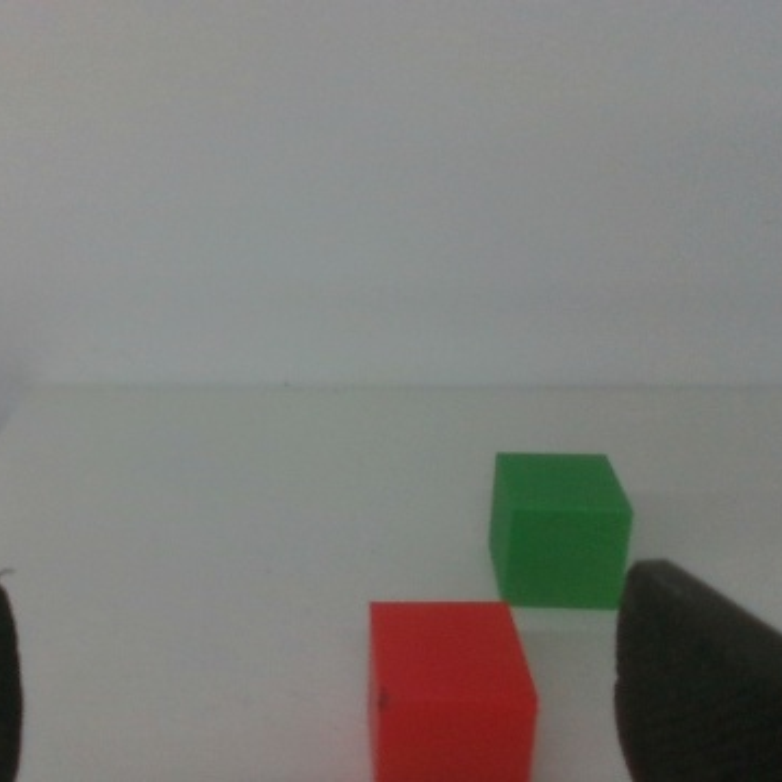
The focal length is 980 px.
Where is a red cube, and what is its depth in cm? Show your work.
Location: (450, 707)
Opposite edges: (370, 691), (535, 691)
Size in the image = 535 - 370 = 165 px
Real size ≈ 5.1 cm
Depth = focal length * real size / size in the image = 980 * 5.1 / 165 = 30.3 cm
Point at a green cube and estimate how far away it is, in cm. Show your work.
Location: (561, 509)
Opposite edges: (560, 455), (560, 607)
Size in the image = 607 - 455 = 152 px
Real size ≈ 6.8 cm
Depth = focal length * real size / size in the image = 980 * 6.8 / 152 = 43.8 cm
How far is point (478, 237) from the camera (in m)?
0.599
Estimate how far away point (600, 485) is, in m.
0.429
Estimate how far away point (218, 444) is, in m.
0.569
